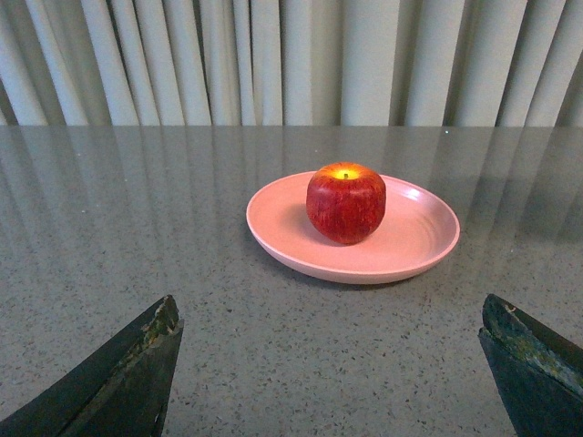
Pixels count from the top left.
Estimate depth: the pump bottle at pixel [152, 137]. no pump bottle in view
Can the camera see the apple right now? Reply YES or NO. YES
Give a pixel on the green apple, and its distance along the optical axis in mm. not in this picture
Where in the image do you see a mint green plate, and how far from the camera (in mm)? can't see any mint green plate
